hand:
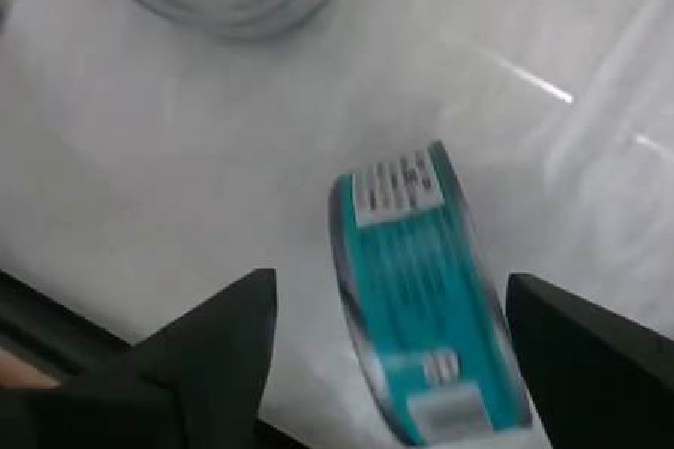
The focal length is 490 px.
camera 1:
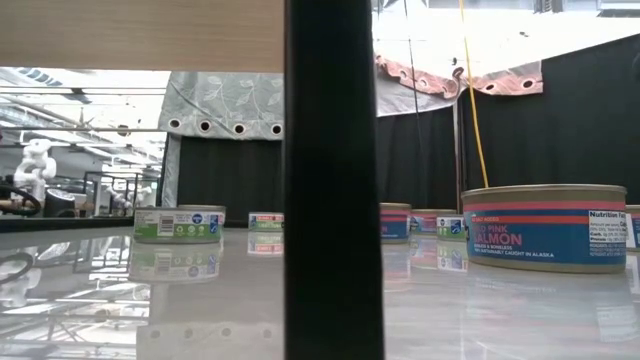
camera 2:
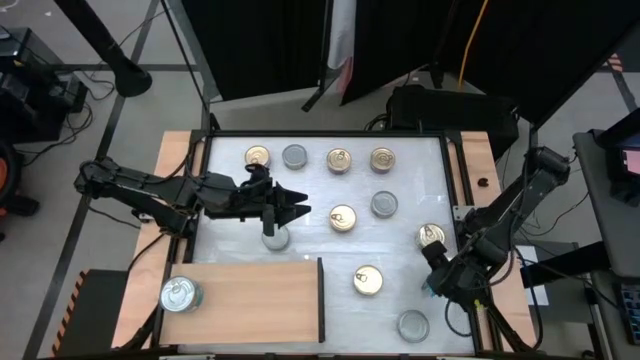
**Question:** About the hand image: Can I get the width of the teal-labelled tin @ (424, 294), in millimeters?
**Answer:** 32 mm.

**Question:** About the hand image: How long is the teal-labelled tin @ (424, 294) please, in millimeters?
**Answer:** 69 mm.

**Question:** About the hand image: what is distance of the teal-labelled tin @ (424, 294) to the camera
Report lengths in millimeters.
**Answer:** 104 mm.

